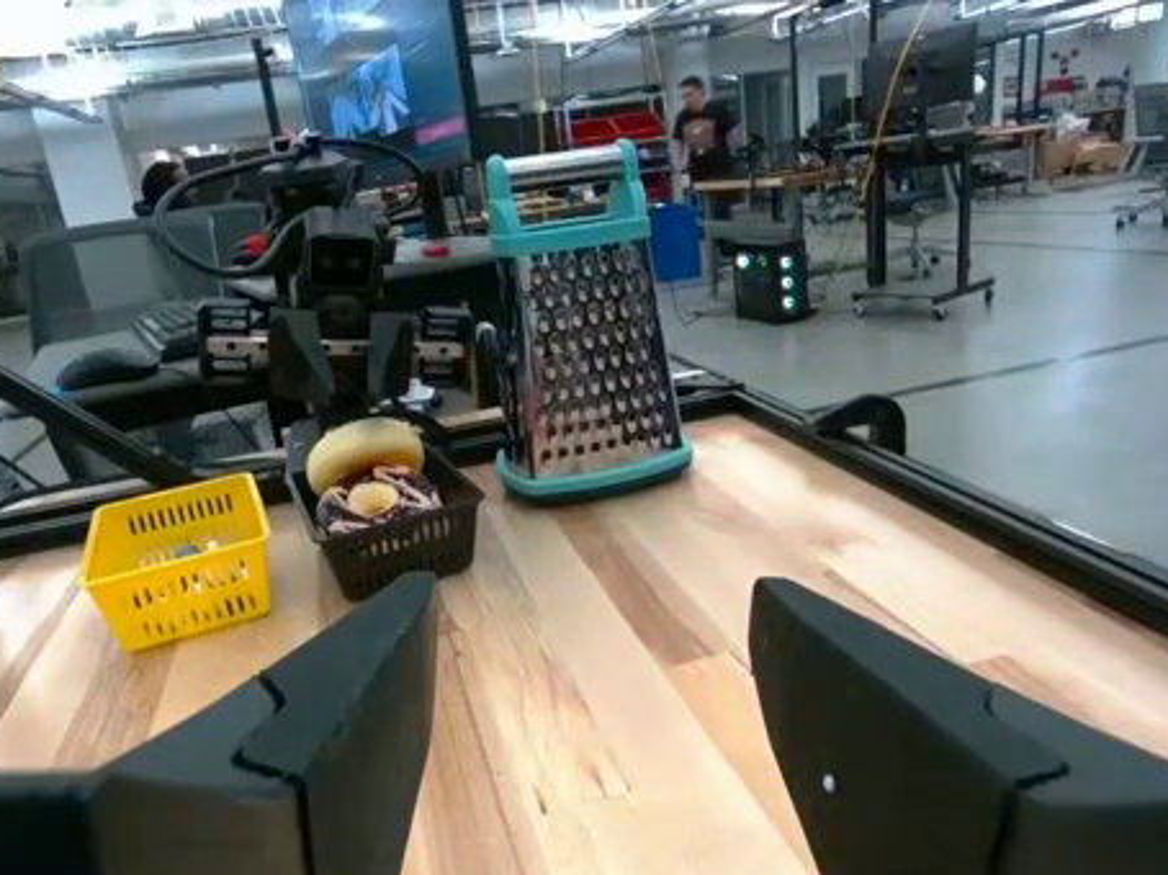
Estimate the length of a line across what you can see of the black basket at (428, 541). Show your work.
Real size ≈ 10.3 cm
Opposite edges: (314, 539), (476, 507)
Size in the image = √((476 − 314)² + (539 − 507)²) = 165 px
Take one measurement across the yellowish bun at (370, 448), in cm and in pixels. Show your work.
Real size ≈ 7.7 cm
Opposite edges: (306, 464), (417, 438)
Size in the image = √((417 − 306)² + (464 − 438)²) = 114 px
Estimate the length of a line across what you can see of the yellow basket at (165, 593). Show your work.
Real size ≈ 10.6 cm
Opposite edges: (84, 586), (268, 540)
Size in the image = √((268 − 84)² + (586 − 540)²) = 190 px
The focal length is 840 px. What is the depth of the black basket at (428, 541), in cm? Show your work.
Depth = focal length × real size / size in the image = 840 × 10.3 / 165 = 52.4 cm
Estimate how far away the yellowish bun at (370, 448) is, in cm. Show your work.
Depth = focal length × real size / size in the image = 840 × 7.7 / 114 = 56.7 cm
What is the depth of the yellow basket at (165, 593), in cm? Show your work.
Depth = focal length × real size / size in the image = 840 × 10.6 / 190 = 46.9 cm
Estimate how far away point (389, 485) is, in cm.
56.4
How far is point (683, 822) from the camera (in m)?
0.330
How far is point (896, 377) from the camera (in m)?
3.797
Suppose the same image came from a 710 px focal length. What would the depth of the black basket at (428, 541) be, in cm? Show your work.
Depth = focal length × real size / size in the image = 710 × 10.3 / 165 = 44.3 cm
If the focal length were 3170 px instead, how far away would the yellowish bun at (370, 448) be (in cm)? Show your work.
Depth = focal length × real size / size in the image = 3170 × 7.7 / 114 = 214.1 cm
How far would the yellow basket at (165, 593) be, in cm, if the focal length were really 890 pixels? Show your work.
Depth = focal length × real size / size in the image = 890 × 10.6 / 190 = 49.7 cm
